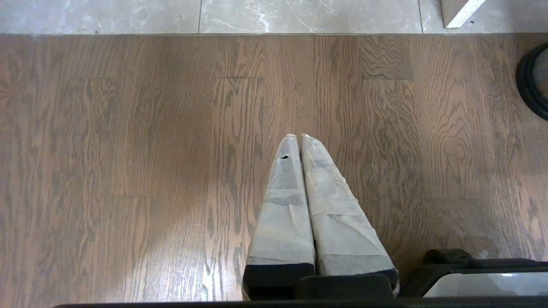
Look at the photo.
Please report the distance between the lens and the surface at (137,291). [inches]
roughly 24.8 in
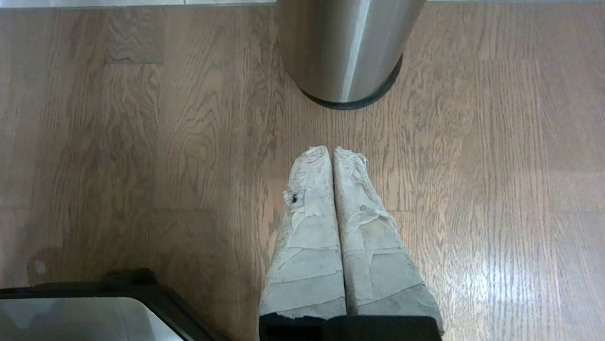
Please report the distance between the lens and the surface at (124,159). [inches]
roughly 26.9 in
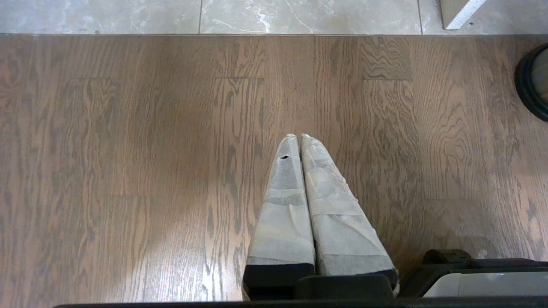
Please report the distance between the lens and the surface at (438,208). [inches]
roughly 26.0 in
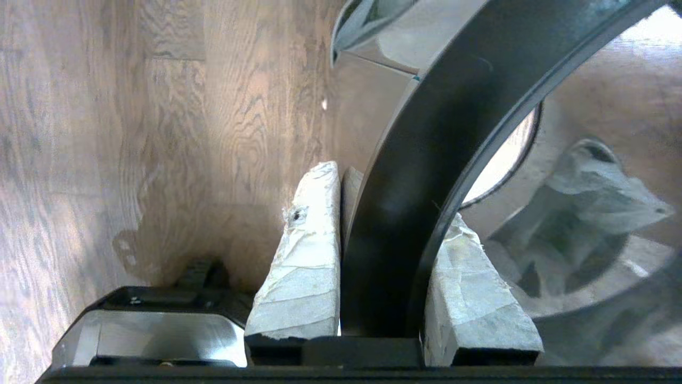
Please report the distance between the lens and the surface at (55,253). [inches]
roughly 33.3 in
